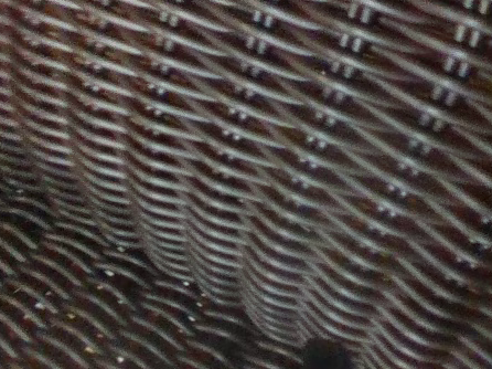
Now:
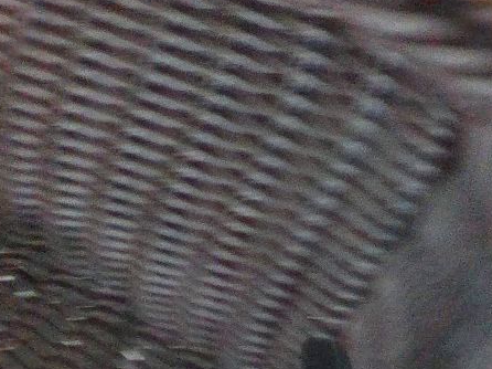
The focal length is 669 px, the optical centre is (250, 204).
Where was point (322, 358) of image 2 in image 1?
on the gripper
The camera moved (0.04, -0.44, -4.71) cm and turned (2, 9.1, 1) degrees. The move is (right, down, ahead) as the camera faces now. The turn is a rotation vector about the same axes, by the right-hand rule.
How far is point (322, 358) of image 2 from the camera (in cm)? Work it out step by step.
Same point in image 1: it moves with the camera, so can't triangulate
Estimated depth ≈ 11.2 cm
